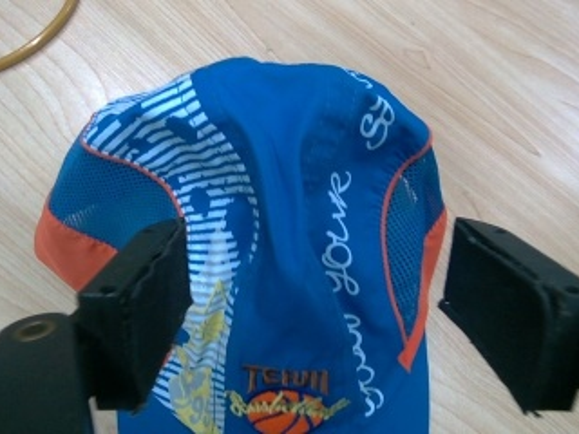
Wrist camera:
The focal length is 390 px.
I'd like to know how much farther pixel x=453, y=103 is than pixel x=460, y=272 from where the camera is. ~16.7 centimetres.
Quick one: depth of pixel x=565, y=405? ~7.0 centimetres.
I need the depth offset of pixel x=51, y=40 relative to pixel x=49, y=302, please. ~3.2 centimetres.
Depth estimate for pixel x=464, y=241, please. ~9.0 centimetres.
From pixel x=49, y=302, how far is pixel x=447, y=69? ~27.8 centimetres.
